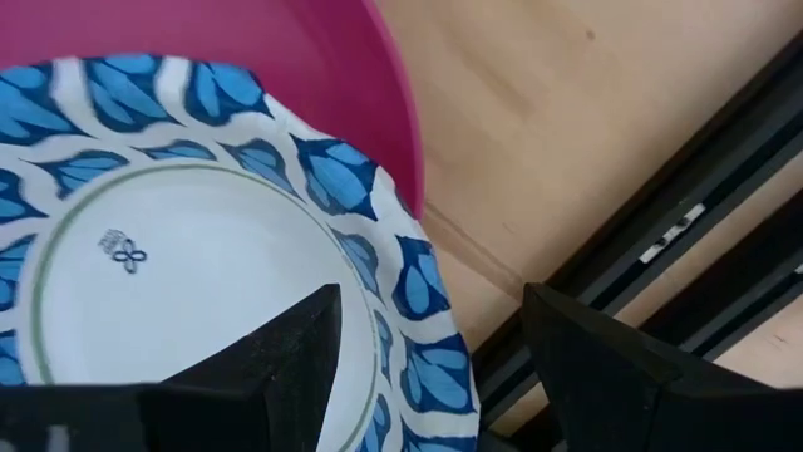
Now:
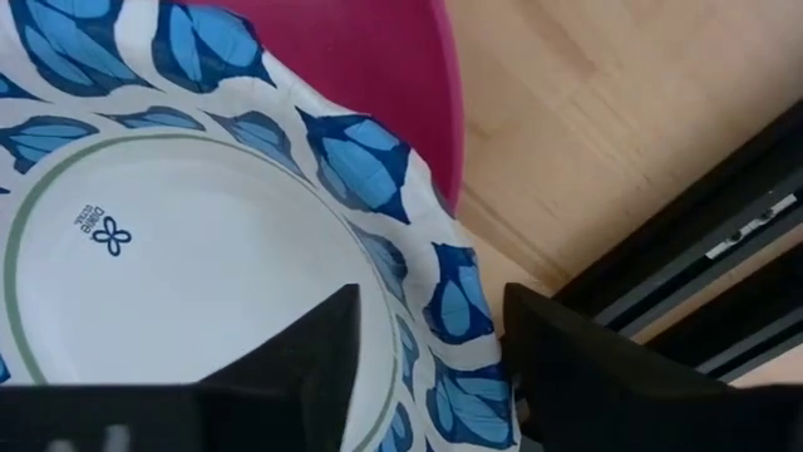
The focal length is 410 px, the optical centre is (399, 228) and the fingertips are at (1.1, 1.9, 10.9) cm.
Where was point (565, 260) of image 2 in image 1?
[527, 275]
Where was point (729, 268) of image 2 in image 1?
[663, 268]
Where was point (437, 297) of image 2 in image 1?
[402, 281]
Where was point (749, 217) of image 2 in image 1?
[669, 225]
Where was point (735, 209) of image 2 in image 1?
[656, 218]
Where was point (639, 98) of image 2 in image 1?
[569, 132]
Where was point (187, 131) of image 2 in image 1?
[201, 161]
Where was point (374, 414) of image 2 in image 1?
[358, 413]
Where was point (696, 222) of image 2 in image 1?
[629, 232]
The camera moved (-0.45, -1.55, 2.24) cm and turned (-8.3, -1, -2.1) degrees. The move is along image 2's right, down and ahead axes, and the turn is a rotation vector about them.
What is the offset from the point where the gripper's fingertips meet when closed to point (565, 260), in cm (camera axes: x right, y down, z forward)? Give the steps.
In image 1: (527, 275)
Lens distortion: small
Corrected for the turn = (527, 275) rotated by (8.3, 1, 2.1) degrees = (533, 220)
Shift in y = 220 - 260 = -40 px
Pixels from centre = 220 - 228 = -8 px
Depth = (focal length * move down - pixels from centre * move ahead) / shift = (410 * (-1.55) - (-8) * 2.24) / (-40) = (-635.5 - (-17.92)) / (-40) = -617.58 / (-40) = 15.4 cm
Right of the camera = (x - centre x) * depth / focal length = (565 - 399) * 15.4 / 410 = 6.2 cm
Down from the camera = (y - centre y) * depth / focal length = (260 - 228) * 15.4 / 410 = 1.2 cm
From the fingertips = (right, down, depth) - fingertips = (6.2, 1.2, 15.4) - (1.1, 1.9, 10.9) = (5.1, -0.7, 4.5) cm
Between the fingers? no
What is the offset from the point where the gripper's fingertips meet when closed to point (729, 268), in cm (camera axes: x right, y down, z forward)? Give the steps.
In image 1: (663, 268)
Lens distortion: small
Corrected for the turn = (663, 268) rotated by (8.3, 1, 2.1) degrees = (671, 218)
Shift in x = 671 - 729 = -58 px
Pixels from centre = 671 - 399 = 272 px
Depth = (focal length * move right - pixels from centre * move ahead) / shift = (410 * (-0.45) - 272 * 2.24) / (-58) = (-184.5 - 609.28) / (-58) = -793.78 / (-58) = 13.7 cm
Right of the camera: about 11.2 cm
Down from the camera: about 1.4 cm
From the fingertips = (right, down, depth) - fingertips = (11.2, 1.4, 13.7) - (1.1, 1.9, 10.9) = (10.1, -0.5, 2.8) cm
Between the fingers? no
